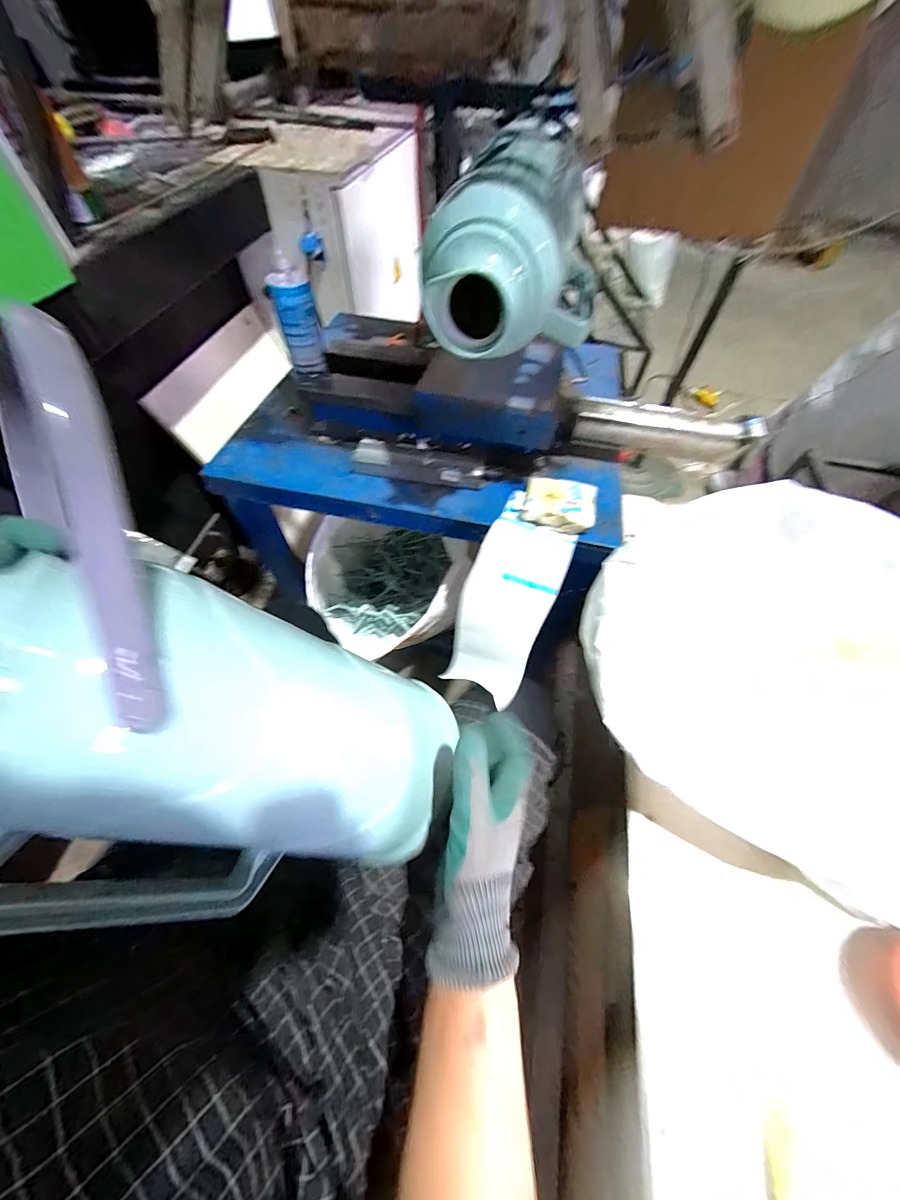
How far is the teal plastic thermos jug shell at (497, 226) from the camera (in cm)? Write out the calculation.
Edges: (505, 126), (505, 357)
Real size ≈ 25.5 cm
Apparent size = 357 - 126 = 231 px
Focal length ≈ 390 px
Distance from the camera = focal length · real size / apparent size = 390 · 25.5 / 231 = 43.1 cm
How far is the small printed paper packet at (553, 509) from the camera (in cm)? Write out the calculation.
Edges: (522, 499), (596, 514)
Real size ≈ 11.0 cm
Apparent size = √((596 - 522)² + (514 - 499)²) = 76 px
Distance from the camera = focal length · real size / apparent size = 390 · 11.0 / 76 = 56.4 cm
